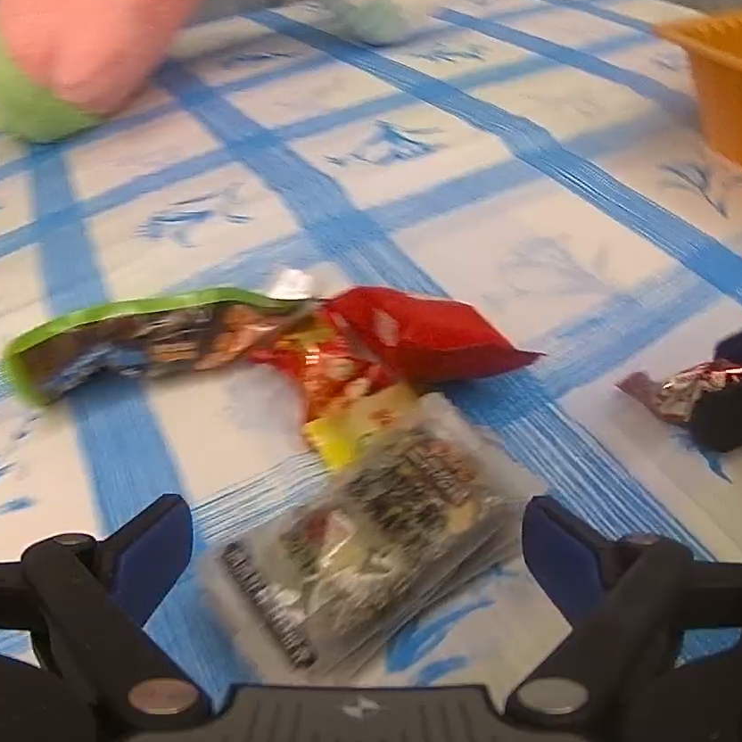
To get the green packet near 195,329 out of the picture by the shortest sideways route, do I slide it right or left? left
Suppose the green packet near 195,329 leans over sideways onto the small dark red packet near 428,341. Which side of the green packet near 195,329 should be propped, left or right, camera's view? right
